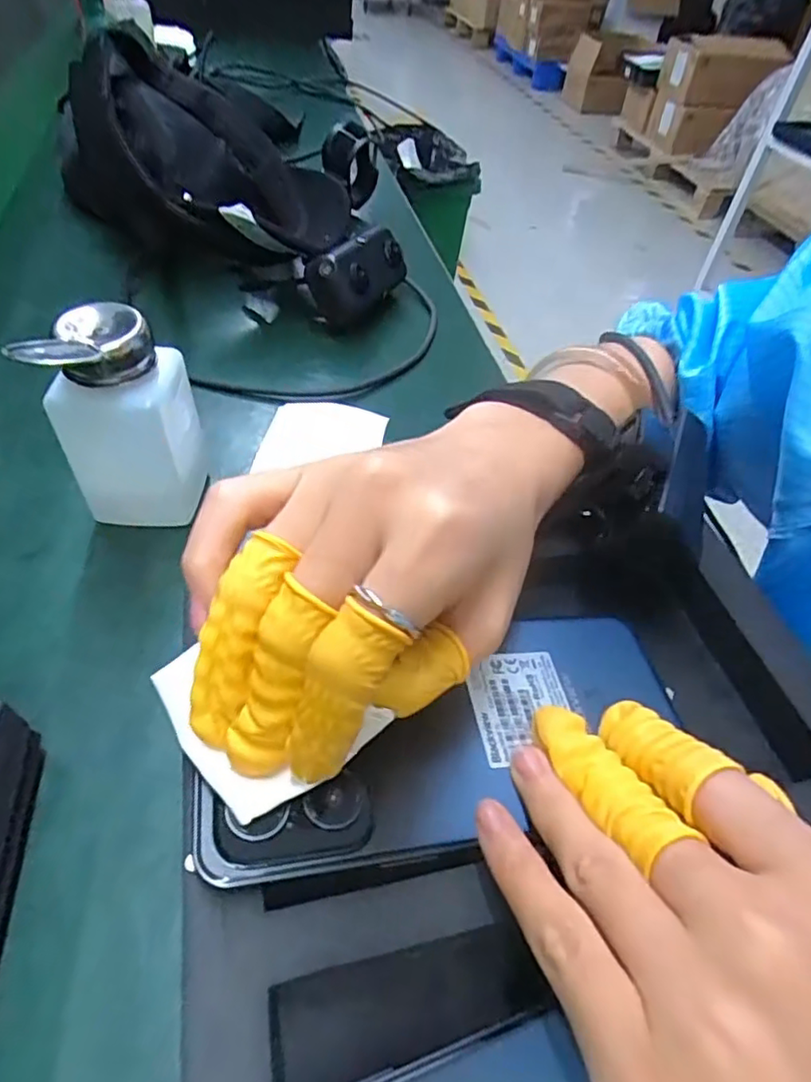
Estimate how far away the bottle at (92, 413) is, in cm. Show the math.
Endpoints: (66, 310), (187, 524)
True span ≈ 11.8 cm
Span in the image = sqrt((187 - 66)^2 + (524 - 310)^2) = 246 px
Focal length ≈ 600 px
Distance from the camera = focal length * true span / span in the image = 600 * 11.8 / 246 = 28.8 cm
